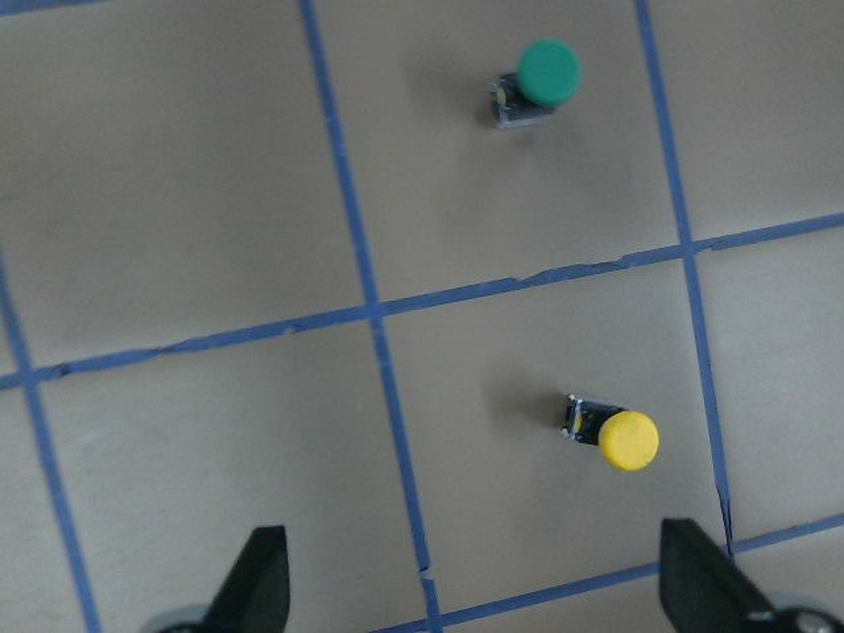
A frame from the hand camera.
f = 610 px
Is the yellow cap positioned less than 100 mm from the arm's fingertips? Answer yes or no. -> No.
